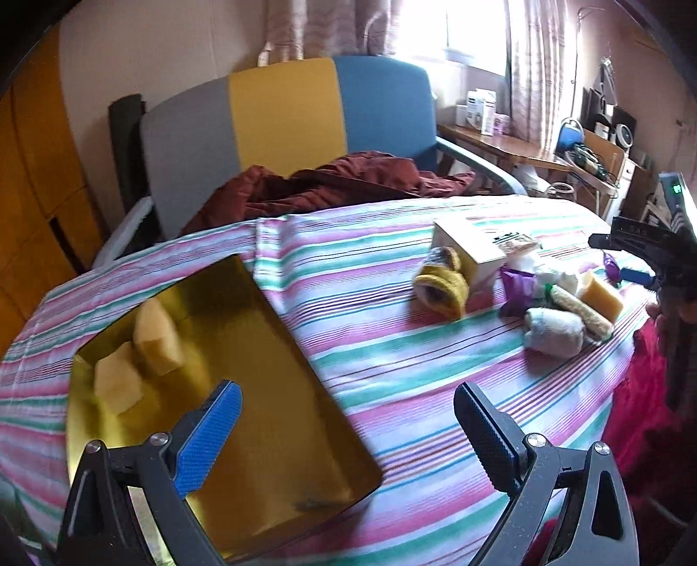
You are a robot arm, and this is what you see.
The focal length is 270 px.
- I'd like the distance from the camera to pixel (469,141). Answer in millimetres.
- about 909 millimetres
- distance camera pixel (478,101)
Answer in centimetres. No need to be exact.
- about 88 centimetres
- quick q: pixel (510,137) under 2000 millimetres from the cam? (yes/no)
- yes
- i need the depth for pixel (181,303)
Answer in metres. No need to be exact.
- about 0.28 metres
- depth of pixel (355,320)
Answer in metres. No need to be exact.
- about 0.28 metres
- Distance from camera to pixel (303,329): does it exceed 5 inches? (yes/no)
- yes
